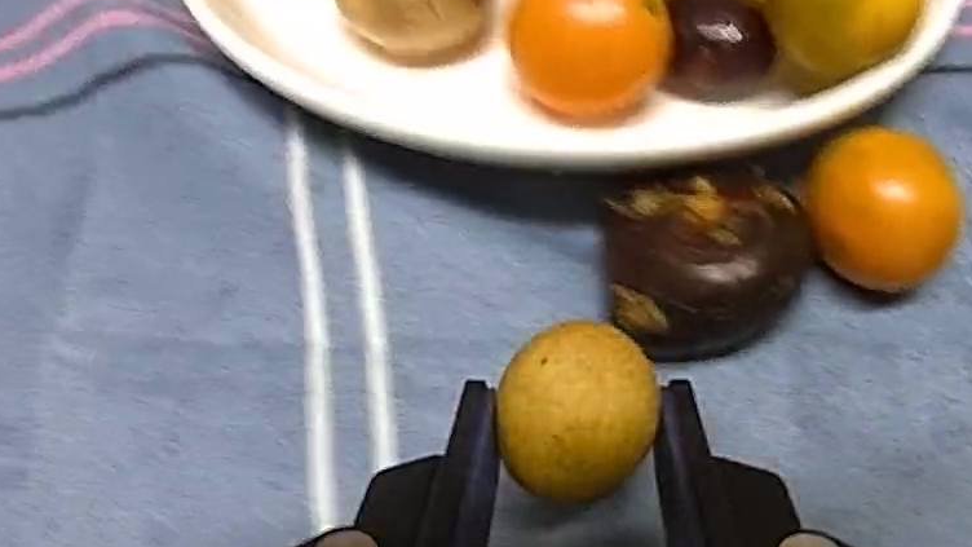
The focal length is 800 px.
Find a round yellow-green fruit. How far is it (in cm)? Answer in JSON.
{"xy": [575, 409], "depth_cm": 10.8}
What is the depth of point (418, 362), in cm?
16.6
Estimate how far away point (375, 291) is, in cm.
17.3
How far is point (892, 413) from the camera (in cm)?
16.3
